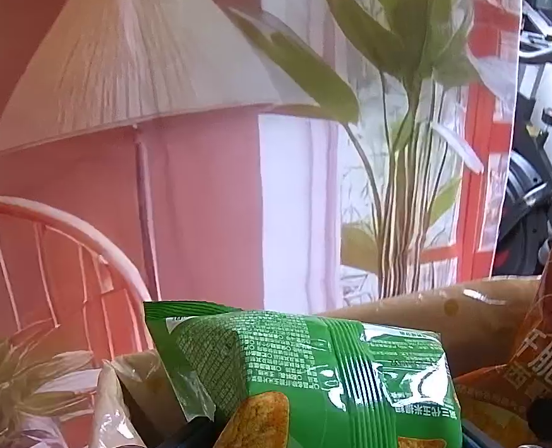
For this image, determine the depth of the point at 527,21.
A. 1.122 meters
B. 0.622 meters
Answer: A
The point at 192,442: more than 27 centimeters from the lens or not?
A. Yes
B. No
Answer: B
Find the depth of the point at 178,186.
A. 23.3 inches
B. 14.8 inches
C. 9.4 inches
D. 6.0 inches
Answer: B
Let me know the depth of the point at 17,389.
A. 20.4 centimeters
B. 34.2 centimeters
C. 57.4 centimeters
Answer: B
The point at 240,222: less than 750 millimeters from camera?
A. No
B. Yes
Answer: B
